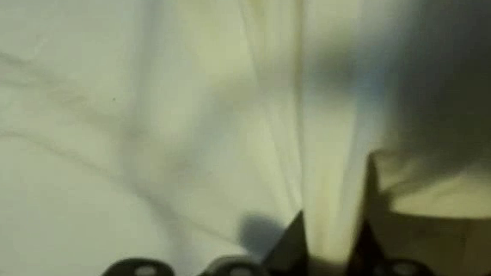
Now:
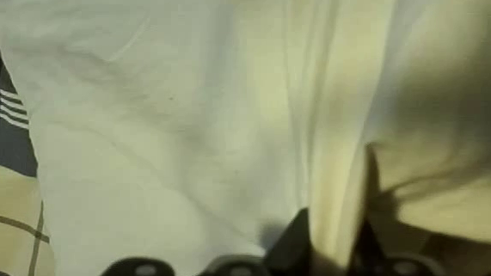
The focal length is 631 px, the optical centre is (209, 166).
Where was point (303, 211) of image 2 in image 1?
moved
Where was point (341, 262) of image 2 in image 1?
moved
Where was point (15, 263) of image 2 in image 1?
out of view
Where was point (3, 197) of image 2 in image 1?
out of view
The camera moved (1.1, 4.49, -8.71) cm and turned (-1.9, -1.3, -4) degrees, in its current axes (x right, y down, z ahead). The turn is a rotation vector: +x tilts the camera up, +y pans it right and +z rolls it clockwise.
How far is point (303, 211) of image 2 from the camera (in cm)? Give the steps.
Same point in image 1: it moved, so can't triangulate
Estimated depth ≈ 15.8 cm
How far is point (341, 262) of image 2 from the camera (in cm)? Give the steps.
Same point in image 1: it moved, so can't triangulate
Estimated depth ≈ 14.8 cm
